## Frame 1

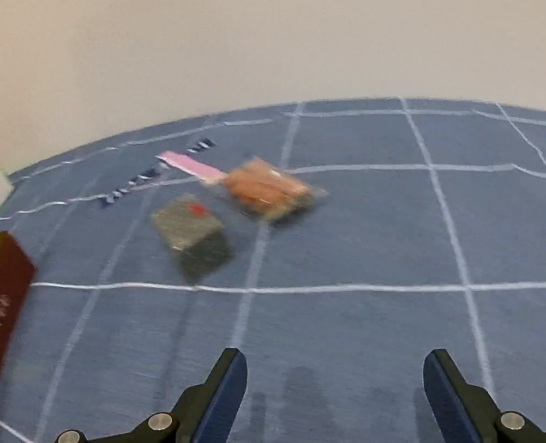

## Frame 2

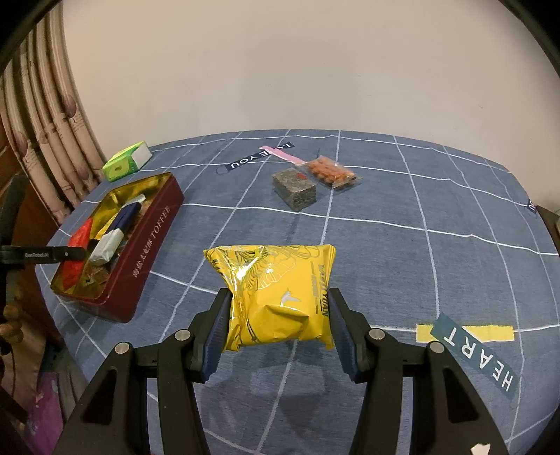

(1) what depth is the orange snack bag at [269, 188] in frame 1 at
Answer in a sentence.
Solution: The orange snack bag at [269, 188] in frame 1 sits about 9.3 in away.
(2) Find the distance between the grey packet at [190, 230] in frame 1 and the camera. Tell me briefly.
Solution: Depth: 8.1 in.
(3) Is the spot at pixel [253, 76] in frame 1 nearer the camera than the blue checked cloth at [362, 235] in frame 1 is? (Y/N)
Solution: N
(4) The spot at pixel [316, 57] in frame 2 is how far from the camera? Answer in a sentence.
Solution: The depth is 12.9 in.
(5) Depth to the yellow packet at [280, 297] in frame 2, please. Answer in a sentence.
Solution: It's roughly 4.1 in from the lens.
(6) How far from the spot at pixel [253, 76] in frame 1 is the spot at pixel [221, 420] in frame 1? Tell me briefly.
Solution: Looks like 16.0 in.
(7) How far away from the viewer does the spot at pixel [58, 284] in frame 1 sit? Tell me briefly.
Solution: Estimated at 9.6 in.
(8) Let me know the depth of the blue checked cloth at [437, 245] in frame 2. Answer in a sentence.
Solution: It's roughly 7.7 in from the lens.
